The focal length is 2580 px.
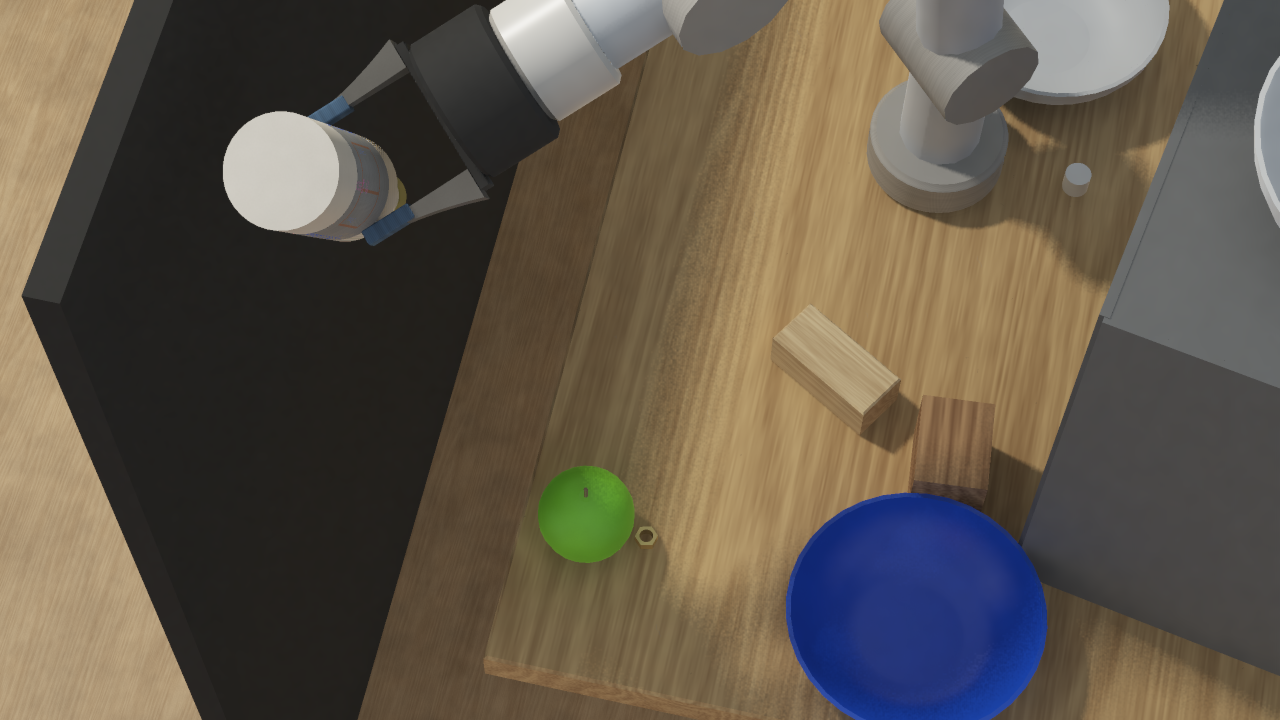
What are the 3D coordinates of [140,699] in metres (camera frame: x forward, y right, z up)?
(2.363, -0.457, -0.310)

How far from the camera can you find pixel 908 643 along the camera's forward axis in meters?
1.63

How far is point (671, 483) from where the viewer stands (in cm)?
168.1

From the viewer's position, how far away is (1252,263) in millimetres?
1369

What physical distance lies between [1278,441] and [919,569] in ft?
1.07

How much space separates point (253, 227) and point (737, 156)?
360 mm

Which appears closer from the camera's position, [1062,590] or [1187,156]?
[1187,156]

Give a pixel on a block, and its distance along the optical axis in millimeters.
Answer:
(835, 369), 1683 millimeters

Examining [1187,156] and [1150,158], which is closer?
[1187,156]

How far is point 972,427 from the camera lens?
1.64 metres

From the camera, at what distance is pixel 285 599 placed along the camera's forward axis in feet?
6.37

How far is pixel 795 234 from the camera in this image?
176.7 cm

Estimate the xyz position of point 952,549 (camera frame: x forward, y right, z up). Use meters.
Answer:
(1.644, 0.199, -0.121)

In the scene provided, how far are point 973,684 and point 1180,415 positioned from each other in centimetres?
28.4

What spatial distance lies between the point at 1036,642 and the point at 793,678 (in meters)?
0.15

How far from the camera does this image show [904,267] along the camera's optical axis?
1.76 metres

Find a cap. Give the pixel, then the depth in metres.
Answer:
[1076,179], 1.770 metres

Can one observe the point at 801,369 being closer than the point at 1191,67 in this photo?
Yes

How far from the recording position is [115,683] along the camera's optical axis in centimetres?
237.0
